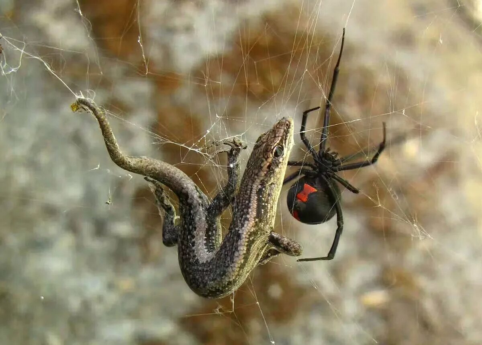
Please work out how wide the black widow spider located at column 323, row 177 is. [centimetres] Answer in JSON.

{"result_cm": 1.6}

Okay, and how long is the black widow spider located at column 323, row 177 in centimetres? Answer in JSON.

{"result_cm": 3.9}

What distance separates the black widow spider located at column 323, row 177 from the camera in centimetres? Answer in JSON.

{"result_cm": 8.3}

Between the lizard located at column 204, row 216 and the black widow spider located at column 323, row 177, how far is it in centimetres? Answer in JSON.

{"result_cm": 2.3}

